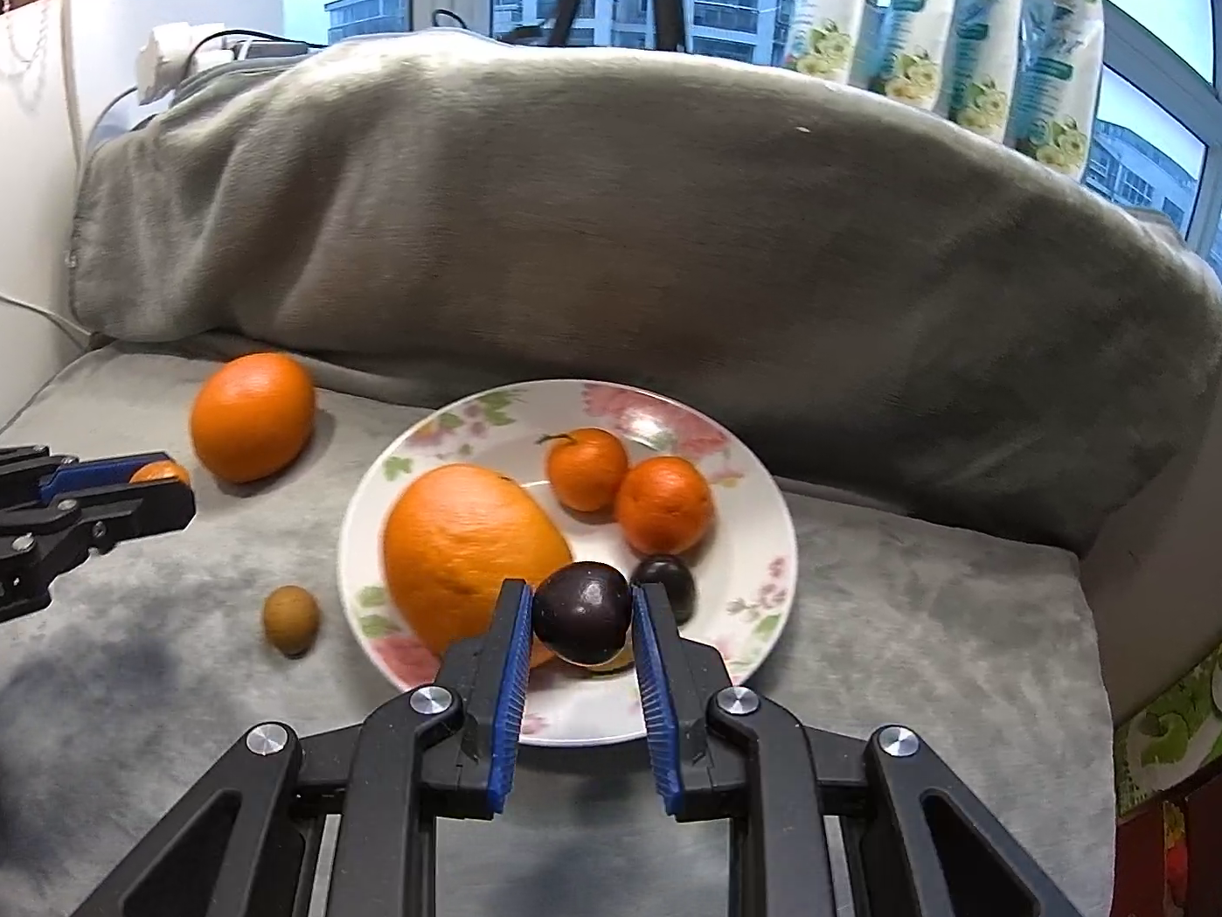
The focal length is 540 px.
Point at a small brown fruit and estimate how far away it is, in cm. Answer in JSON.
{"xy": [288, 614], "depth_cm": 18.0}
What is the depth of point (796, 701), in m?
0.177
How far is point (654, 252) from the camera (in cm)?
21.1
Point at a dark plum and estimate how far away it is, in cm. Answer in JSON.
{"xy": [583, 602], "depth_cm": 11.8}
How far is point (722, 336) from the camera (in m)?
0.230
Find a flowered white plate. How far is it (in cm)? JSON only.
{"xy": [744, 566], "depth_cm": 20.2}
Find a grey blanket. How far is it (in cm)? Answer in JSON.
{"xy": [919, 318], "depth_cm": 19.0}
